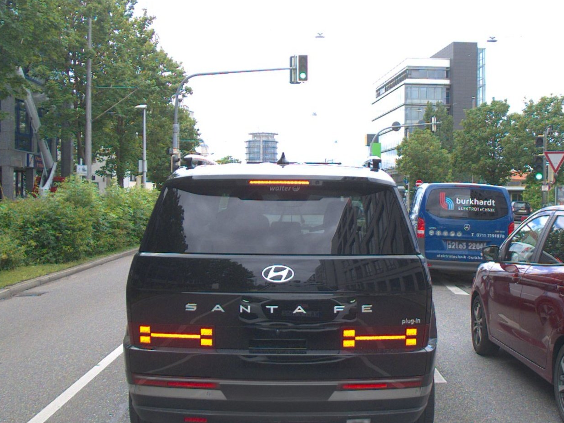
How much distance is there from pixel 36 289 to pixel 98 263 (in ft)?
13.3

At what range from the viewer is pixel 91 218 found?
17.5 meters

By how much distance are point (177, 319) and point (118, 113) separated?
1560 inches

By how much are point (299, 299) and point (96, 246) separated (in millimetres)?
15632

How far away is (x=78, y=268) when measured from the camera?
53.1 ft

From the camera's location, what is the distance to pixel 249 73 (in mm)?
27098

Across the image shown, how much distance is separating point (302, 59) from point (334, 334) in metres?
23.2

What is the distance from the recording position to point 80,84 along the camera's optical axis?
1662 inches

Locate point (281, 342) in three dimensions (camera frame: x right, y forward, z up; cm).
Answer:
(0, 378, -64)

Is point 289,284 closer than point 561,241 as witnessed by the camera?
Yes

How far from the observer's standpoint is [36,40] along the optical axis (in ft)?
94.6

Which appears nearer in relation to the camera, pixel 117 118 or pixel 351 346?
pixel 351 346

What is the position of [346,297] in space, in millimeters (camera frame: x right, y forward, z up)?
(333, 3803, -427)

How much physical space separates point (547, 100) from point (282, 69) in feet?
122

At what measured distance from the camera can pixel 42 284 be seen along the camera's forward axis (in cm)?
1394

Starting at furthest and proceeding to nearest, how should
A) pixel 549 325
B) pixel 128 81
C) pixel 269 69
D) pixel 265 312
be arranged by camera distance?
pixel 128 81 → pixel 269 69 → pixel 549 325 → pixel 265 312

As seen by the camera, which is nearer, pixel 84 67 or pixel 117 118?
pixel 117 118

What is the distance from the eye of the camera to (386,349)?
145 inches

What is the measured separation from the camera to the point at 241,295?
3714mm

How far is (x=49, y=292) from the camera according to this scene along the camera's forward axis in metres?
13.0

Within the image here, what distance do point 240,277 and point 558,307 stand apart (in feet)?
9.02

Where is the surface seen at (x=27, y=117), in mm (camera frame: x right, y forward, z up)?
(-15102, 44093, 5321)

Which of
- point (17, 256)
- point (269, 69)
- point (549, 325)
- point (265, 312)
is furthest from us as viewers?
point (269, 69)
